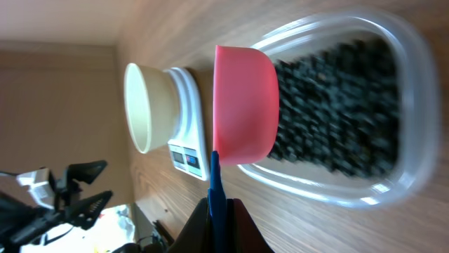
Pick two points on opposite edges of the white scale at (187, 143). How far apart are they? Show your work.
Physical size ~ 21.6 cm
Opposite edges: (177, 67), (190, 175)
Size in pixels = sqrt((190 - 177)**2 + (175 - 67)**2) = 109 px
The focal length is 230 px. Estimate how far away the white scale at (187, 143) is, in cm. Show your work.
Distance = focal length * physical size / size in pixels = 230 * 21.6 / 109 = 45.6 cm
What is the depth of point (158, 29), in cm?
55.2
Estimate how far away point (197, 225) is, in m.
0.069
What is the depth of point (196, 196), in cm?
50.6
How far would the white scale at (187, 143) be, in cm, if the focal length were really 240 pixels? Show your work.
Distance = focal length * physical size / size in pixels = 240 * 21.6 / 109 = 47.6 cm
